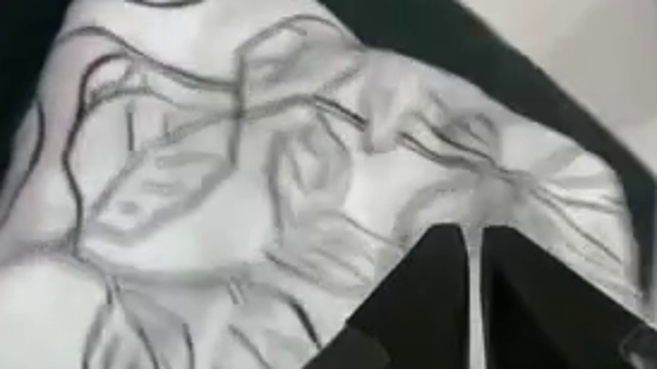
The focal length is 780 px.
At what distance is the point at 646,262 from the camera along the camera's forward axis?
0.402 metres

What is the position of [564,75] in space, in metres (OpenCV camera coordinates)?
(0.135, -0.062, 0.427)

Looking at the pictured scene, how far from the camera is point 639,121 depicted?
449mm

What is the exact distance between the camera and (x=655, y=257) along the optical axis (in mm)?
409

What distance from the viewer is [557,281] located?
0.084m

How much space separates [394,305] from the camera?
0.264 ft

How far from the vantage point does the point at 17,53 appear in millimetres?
274

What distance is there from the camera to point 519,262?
9.0 centimetres

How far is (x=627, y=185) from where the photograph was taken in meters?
0.417

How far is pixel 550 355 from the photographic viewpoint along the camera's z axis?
7.1cm

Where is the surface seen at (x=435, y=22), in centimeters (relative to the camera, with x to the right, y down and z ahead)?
(5.4, -8.2, 38.4)

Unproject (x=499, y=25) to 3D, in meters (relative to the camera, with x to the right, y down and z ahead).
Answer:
(0.095, -0.088, 0.415)
